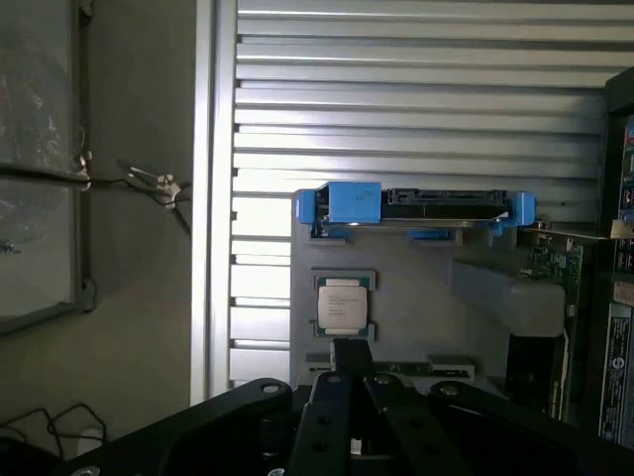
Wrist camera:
point-to-point distance the cpu near [343, 304]–the grey holder near [416, 288] (inches)	3
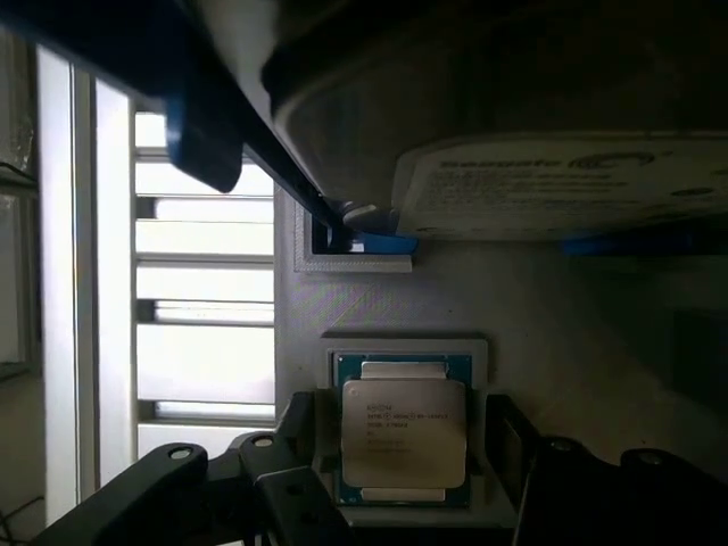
point-to-point distance the spot at pixel [81, 437]–the cpu near [404, 429] (inches)	5
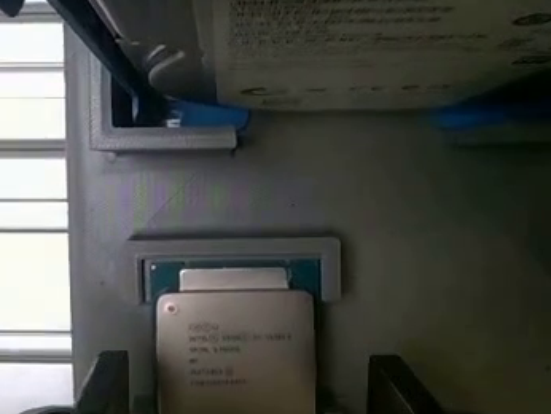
point-to-point distance the silver blue-framed hard drive near [435, 19]–the small flat square silvery cpu near [234, 360] (inches)	4
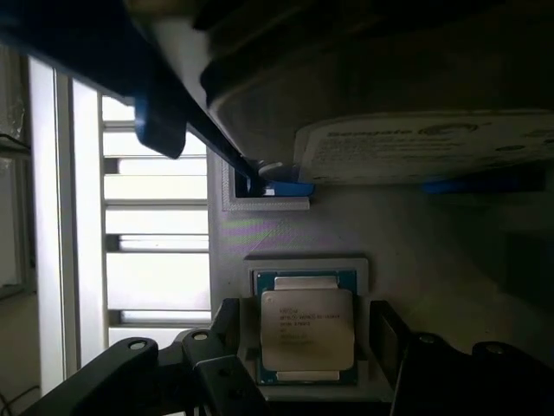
point-to-point distance the spot at pixel [59, 178]–the cpu near [307, 329] (inches)	6
